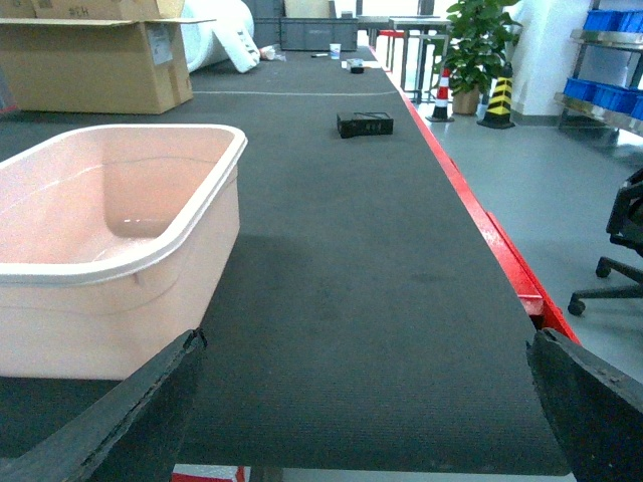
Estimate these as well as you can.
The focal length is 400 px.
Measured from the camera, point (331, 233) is 0.598 meters away.
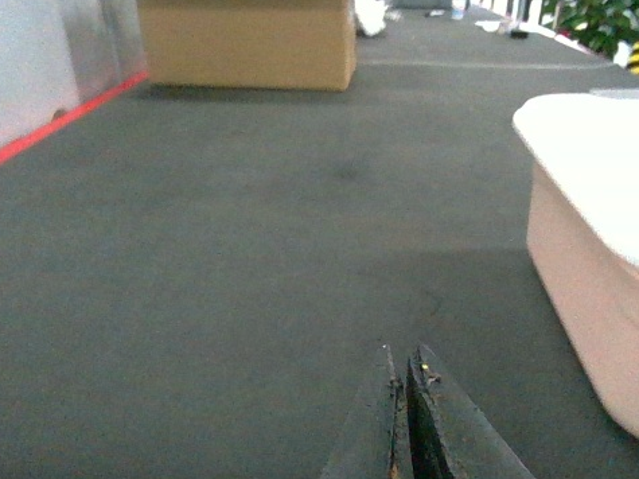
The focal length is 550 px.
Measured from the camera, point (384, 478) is 0.070 meters away.
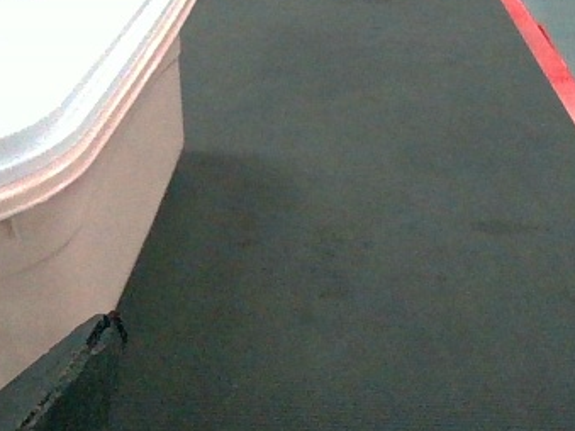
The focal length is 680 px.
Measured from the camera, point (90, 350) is 0.096 meters away.
